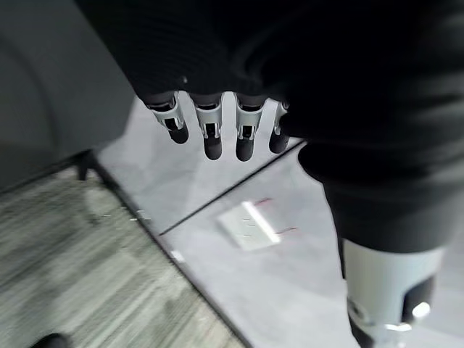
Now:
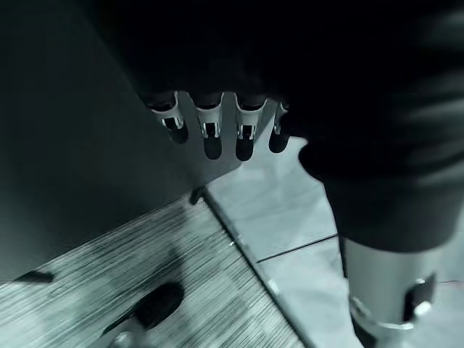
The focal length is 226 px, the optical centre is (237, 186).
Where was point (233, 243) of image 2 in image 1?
[135, 220]
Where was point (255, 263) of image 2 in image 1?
[158, 236]
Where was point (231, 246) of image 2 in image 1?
[133, 222]
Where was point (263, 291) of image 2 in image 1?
[169, 263]
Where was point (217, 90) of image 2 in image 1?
on the gripper
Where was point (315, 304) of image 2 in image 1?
[213, 266]
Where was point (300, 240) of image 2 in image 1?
[195, 209]
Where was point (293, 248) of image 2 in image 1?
[190, 217]
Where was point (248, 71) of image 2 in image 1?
on the gripper
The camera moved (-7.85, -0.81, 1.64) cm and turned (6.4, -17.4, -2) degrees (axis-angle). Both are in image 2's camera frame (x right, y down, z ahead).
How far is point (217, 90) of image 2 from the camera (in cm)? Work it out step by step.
Match in image 1: it moves with the camera, so can't triangulate
Estimated depth ≈ 8.7 cm
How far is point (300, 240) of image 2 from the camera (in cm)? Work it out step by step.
Match in image 1: (195, 209)
Lens distortion: small
Without the rotation = (195, 209) rotated by (-6.4, 17.4, 2) degrees = (263, 234)
Disparity in x = 263 − 300 = -37 px
Pixels from centre = 263 − 237 = 26 px
Depth = (focal length × move right − pixels from centre × move ahead) ÷ disparity = (226 × (-7.85) − 26 × 1.64) ÷ (-37) = (-1774.1 − 42.64) ÷ (-37) = -1816.74 ÷ (-37) = 49.1 cm
